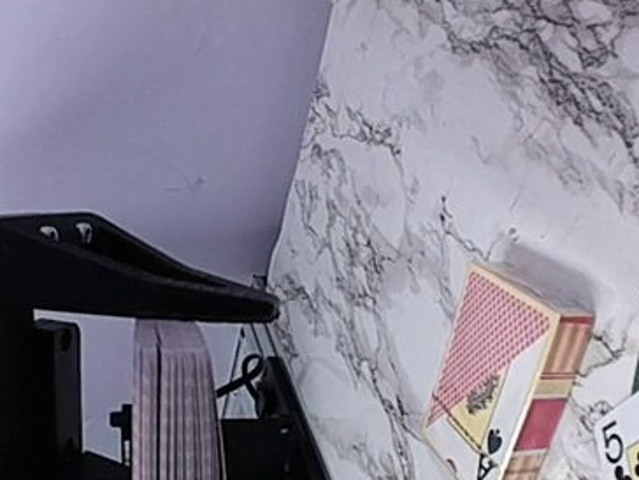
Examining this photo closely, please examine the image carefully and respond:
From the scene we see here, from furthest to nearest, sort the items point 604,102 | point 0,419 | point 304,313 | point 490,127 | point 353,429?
point 304,313 > point 353,429 > point 490,127 > point 604,102 > point 0,419

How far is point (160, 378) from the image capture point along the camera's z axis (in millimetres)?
113

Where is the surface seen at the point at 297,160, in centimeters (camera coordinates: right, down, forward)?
(-2.2, -8.0, 61.4)

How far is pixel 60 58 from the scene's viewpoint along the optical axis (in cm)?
49.5

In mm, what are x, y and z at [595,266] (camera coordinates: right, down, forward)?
(108, 9, 220)

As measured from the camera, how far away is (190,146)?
57.6 centimetres

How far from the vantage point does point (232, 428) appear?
474 mm

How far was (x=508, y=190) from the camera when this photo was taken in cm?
27.5

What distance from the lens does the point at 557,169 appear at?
245 millimetres

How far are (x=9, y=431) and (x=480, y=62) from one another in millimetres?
273

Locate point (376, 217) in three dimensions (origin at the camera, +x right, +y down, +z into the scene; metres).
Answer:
(0.038, -0.015, 0.404)

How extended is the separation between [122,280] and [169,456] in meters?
0.05

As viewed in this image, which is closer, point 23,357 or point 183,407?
point 183,407

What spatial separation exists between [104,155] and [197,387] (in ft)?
1.61

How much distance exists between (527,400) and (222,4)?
434mm

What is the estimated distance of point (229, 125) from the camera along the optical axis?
22.69 inches

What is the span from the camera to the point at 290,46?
551mm

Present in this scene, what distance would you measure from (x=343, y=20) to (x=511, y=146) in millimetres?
258

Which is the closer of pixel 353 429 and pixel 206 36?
pixel 353 429

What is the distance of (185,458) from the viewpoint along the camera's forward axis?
0.11 m

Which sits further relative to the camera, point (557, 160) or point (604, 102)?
point (557, 160)

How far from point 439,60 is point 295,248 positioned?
0.26m

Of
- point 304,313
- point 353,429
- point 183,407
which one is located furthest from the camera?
point 304,313
